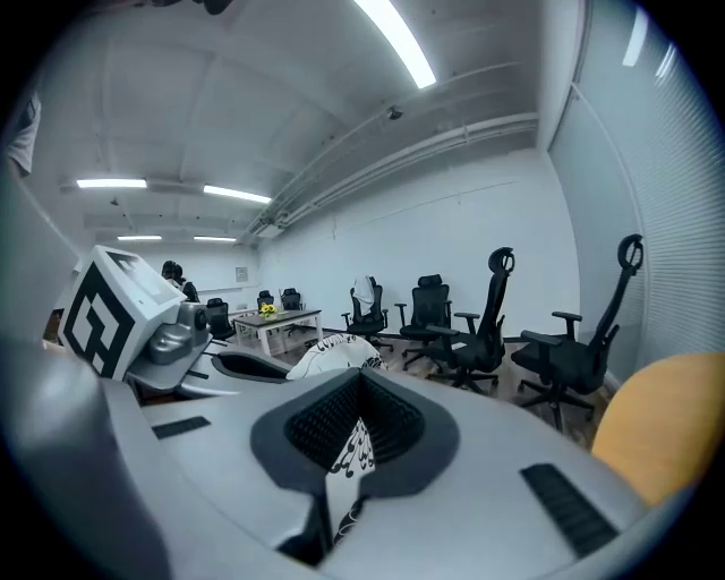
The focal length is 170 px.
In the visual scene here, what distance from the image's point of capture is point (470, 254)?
2037 millimetres

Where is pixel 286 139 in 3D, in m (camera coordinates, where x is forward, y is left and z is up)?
(2.277, 1.336, 2.537)

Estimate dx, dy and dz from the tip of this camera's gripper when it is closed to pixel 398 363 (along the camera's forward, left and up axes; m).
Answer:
(1.837, -0.430, -0.878)

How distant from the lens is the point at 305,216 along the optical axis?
4.051 meters

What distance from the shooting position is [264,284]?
569.6cm

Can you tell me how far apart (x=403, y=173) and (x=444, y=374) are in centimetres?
288.0

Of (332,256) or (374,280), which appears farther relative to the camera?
(332,256)

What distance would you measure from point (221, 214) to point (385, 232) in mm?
4557

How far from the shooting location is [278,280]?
197.46 inches

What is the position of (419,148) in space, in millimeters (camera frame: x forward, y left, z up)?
(1809, -732, 1780)

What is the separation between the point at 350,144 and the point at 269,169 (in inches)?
69.92

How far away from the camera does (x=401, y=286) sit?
2.685 meters

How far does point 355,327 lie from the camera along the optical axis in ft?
7.580

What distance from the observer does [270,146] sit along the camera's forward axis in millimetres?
2314

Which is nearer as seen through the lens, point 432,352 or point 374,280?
point 432,352

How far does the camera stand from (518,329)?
1696 millimetres

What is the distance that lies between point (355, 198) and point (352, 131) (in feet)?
4.635

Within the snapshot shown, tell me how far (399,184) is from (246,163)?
9.612ft

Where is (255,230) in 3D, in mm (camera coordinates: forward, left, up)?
(4186, 2999, 1551)

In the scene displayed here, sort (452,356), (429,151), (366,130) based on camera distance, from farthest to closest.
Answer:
(366,130) > (429,151) > (452,356)

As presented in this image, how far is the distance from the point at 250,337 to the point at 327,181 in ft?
13.659

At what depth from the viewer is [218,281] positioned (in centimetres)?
460.3

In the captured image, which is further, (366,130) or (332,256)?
(332,256)

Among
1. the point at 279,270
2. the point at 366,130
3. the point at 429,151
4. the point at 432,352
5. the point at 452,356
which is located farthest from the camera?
the point at 279,270

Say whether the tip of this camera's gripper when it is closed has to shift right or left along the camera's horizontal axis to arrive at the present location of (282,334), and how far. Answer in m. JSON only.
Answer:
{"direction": "left", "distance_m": 1.581}

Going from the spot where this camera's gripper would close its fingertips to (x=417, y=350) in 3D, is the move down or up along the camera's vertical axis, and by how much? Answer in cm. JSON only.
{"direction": "down", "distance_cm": 73.1}

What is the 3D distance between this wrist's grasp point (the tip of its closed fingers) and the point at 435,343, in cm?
139.4
